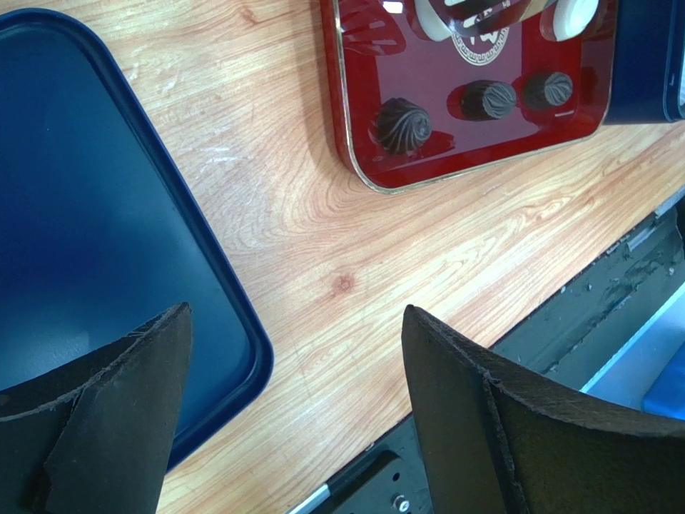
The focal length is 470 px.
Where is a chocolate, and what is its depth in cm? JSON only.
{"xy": [404, 123], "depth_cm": 24.3}
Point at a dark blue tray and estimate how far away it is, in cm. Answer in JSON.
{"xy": [24, 236], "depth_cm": 17.3}
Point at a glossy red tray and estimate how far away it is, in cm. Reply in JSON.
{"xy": [386, 63], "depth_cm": 24.4}
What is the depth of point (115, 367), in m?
0.09
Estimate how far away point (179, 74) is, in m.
0.19
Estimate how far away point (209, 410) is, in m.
0.23
